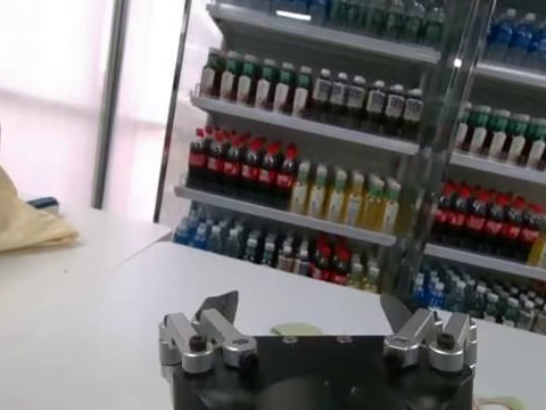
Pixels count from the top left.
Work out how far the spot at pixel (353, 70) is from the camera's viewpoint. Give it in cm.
163.8 cm
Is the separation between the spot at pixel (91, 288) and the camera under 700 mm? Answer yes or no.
yes
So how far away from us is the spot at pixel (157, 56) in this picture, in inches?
83.7 in
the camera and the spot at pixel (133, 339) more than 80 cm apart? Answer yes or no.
no
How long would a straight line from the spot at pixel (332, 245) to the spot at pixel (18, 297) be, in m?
1.266 m
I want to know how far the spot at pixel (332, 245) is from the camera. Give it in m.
1.580 m
